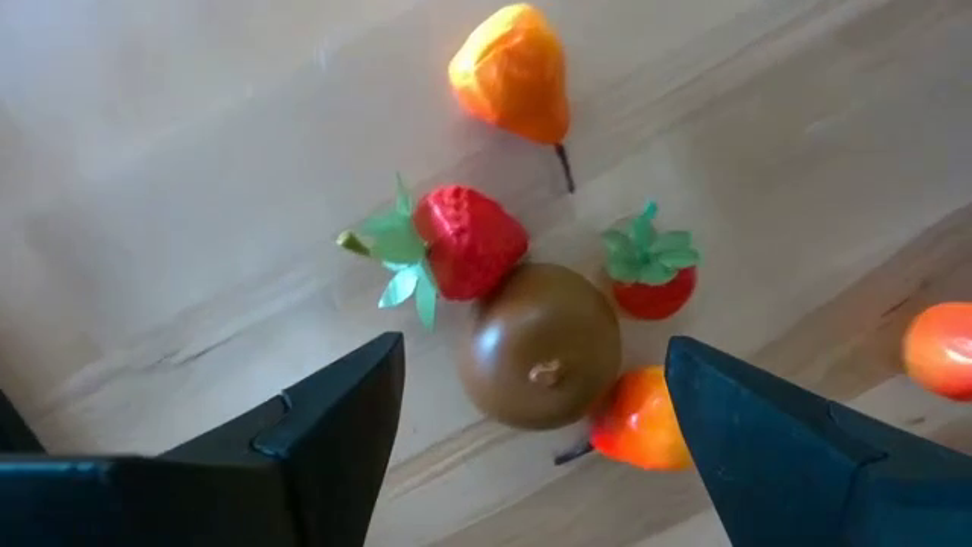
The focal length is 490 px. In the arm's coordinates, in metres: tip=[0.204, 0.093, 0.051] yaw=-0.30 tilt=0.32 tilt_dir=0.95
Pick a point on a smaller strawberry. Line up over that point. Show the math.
Smaller strawberry: pixel (653, 259)
Where the gripper would land: (519, 346)
Offset right in the picture: about 0.041 m
Offset up in the picture: about 0.023 m
Picture right, in the arm's axes = (cos(yaw), sin(yaw)) = (cos(-0.30), sin(-0.30)) = (0.955, -0.296)
Picture up, in the arm's axes = (-sin(yaw), cos(yaw)) = (0.296, 0.955)
Move = offset right * picture right + offset up * picture up = 0.041 * (0.955, -0.296) + 0.023 * (0.296, 0.955) = (0.046, 0.010) m
New position = tip + move = (0.204, 0.093) + (0.046, 0.010) = (0.250, 0.103) m
Distance to move = sqrt(0.046^2 + 0.010^2) = 0.047 m
Already lined up (within 0.02 m)? 0.047 >= 0.02, so no
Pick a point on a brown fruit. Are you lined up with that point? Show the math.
Brown fruit: pixel (541, 362)
Where the gripper would land: (519, 346)
Offset right in the picture: about 0.005 m
Offset up in the picture: about -0.004 m
Picture right, in the arm's axes = (cos(yaw), sin(yaw)) = (cos(-0.30), sin(-0.30)) = (0.955, -0.296)
Picture up, in the arm's axes = (-sin(yaw), cos(yaw)) = (0.296, 0.955)
Move = offset right * picture right + offset up * picture up = 0.005 * (0.955, -0.296) + (-0.004) * (0.296, 0.955) = (0.004, -0.005) m
New position = tip + move = (0.204, 0.093) + (0.004, -0.005) = (0.208, 0.088) m
Distance to move = sqrt(0.004^2 + (-0.005)^2) = 0.006 m
Lined up (within 0.02 m)? 0.006 < 0.02, so yes
